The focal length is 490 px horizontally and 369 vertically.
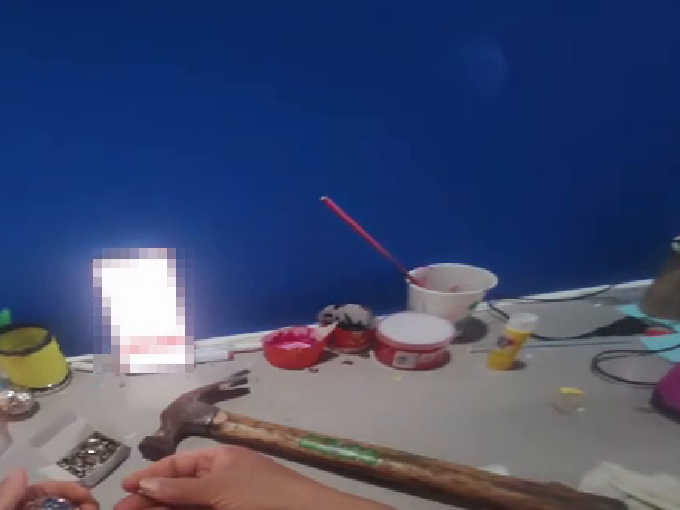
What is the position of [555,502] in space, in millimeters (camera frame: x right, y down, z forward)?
(138, 207, 332)

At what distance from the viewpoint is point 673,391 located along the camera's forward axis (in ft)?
1.529

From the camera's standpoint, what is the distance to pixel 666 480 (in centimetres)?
39.3

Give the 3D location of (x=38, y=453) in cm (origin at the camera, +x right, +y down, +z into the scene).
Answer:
(-22.1, 19.4, 29.9)

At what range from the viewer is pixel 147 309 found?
1.500 ft

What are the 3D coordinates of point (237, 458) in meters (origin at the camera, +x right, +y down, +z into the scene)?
(-0.054, 0.166, 0.282)

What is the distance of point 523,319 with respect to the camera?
490 mm

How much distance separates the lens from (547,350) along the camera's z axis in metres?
0.557

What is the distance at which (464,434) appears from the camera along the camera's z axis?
420mm

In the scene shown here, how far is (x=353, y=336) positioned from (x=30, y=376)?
33.1 cm

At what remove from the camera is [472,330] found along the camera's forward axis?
59.7cm

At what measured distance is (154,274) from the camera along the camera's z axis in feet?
1.537

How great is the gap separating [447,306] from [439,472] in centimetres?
22.9

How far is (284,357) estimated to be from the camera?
1.624 feet
